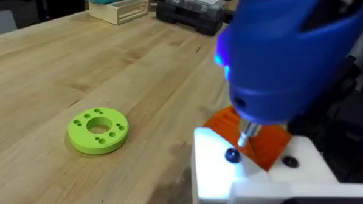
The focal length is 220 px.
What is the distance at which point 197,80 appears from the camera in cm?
54.0

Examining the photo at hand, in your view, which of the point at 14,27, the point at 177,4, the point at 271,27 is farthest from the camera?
the point at 14,27

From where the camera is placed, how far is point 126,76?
0.50m

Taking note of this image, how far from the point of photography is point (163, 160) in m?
0.34

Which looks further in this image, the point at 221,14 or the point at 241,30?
the point at 221,14

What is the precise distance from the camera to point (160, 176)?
31.6 centimetres

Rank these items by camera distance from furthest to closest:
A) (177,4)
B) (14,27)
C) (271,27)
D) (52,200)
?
(14,27)
(177,4)
(52,200)
(271,27)

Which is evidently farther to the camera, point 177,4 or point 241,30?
point 177,4

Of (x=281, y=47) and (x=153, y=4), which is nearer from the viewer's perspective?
(x=281, y=47)

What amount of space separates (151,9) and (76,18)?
30.7 centimetres

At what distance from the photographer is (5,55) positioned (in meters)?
0.48

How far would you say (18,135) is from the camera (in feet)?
1.07

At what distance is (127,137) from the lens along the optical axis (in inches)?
14.16

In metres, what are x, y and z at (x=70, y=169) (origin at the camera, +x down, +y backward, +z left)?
(0.091, -0.300, 0.151)

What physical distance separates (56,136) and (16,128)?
6.1cm

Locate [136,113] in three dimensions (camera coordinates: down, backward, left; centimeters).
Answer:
(2.2, -41.0, 8.2)

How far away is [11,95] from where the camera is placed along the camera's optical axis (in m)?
0.39

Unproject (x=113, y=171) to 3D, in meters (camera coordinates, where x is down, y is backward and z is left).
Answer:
(0.097, -0.308, 0.095)

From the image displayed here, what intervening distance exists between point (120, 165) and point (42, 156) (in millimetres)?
106

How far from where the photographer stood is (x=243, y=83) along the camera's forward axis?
0.10 metres

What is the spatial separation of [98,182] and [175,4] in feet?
2.27

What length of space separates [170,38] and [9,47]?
42.1 centimetres

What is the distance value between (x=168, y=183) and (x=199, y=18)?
0.65 metres
